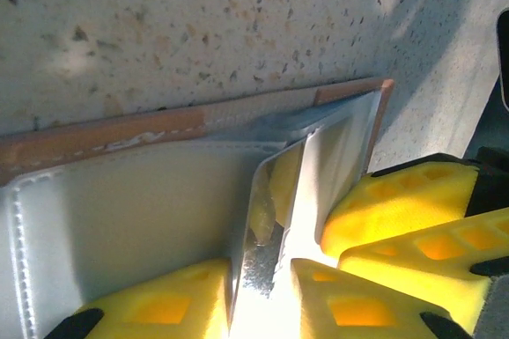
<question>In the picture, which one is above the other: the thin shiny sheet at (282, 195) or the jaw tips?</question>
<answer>the thin shiny sheet at (282, 195)</answer>
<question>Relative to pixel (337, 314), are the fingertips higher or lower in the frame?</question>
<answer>higher</answer>
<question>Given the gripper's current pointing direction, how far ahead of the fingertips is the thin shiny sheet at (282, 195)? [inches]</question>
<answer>around 0.5 in</answer>
